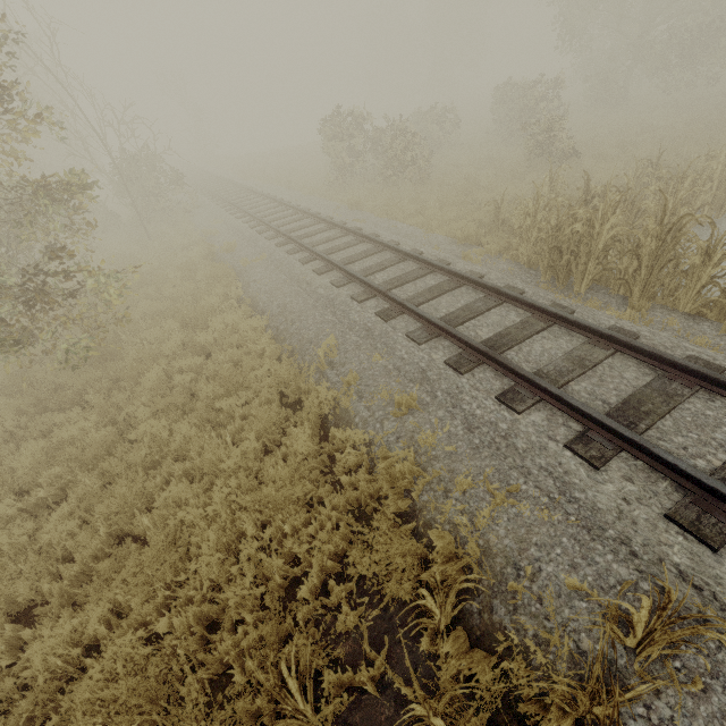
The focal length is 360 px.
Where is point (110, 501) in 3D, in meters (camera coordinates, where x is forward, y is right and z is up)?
(5.04, -3.50, -1.93)

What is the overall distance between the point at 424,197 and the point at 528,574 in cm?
1373

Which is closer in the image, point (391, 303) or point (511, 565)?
point (511, 565)

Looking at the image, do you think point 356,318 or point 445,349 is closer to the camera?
point 445,349

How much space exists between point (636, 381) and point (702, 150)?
14369 mm

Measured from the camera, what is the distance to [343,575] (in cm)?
413

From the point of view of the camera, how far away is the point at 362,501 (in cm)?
461

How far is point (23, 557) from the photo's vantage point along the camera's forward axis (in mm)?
4398

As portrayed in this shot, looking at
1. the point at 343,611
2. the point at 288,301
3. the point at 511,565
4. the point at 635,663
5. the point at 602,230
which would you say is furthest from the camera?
the point at 288,301

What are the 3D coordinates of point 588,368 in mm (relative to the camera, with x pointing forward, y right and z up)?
(5004, 3104, -70)

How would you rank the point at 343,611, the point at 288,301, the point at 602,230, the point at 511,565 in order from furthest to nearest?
1. the point at 288,301
2. the point at 602,230
3. the point at 343,611
4. the point at 511,565

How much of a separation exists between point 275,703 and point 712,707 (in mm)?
3425

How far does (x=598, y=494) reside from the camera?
3688 millimetres

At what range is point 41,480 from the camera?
217 inches

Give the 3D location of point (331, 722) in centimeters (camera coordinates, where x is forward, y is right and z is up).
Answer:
(319, -27, -316)

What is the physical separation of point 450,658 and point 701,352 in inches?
200

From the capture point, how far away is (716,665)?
2.68m

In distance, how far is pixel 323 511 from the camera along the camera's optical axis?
4.44 m

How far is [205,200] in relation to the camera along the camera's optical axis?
1992cm

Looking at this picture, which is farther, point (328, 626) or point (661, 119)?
point (661, 119)

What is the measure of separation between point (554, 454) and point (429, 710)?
8.88ft

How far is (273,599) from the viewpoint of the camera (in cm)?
364
